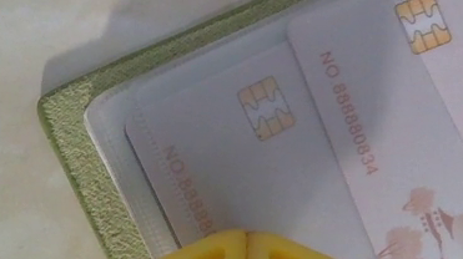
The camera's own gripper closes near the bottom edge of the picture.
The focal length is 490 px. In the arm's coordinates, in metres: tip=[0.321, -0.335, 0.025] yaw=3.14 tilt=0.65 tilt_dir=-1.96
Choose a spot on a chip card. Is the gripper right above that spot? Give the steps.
Chip card: pixel (215, 151)
Spot straight below the gripper: (232, 247)
Offset right in the image ≈ -0.005 m
Offset up in the image ≈ 0.020 m
Image right, in the arm's axes = (cos(yaw), sin(yaw)) = (cos(3.14), sin(3.14)) = (-1.000, 0.002)
Image up, in the arm's axes = (-sin(yaw), cos(yaw)) = (-0.002, -1.000)
Move = offset right × image right + offset up × image up = -0.005 × (-1.000, 0.002) + 0.020 × (-0.002, -1.000) = (0.005, -0.020) m
Target = tip + move = (0.321, -0.335) + (0.005, -0.020) = (0.326, -0.355) m
Length of the move = √(0.005² + (-0.020)²) = 0.021 m
Lined up (within 0.02 m)? 0.021 ≥ 0.02, so no
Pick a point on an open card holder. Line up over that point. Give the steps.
Open card holder: pixel (82, 151)
Spot straight below the gripper: (232, 247)
Offset right in the image ≈ -0.031 m
Offset up in the image ≈ 0.020 m
Image right, in the arm's axes = (cos(yaw), sin(yaw)) = (cos(3.14), sin(3.14)) = (-1.000, 0.002)
Image up, in the arm's axes = (-sin(yaw), cos(yaw)) = (-0.002, -1.000)
Move = offset right × image right + offset up × image up = -0.031 × (-1.000, 0.002) + 0.020 × (-0.002, -1.000) = (0.031, -0.020) m
Target = tip + move = (0.321, -0.335) + (0.031, -0.020) = (0.352, -0.355) m
Length of the move = √(0.031² + (-0.020)²) = 0.037 m
Lined up before moving (within 0.02 m)? 0.037 ≥ 0.02, so no
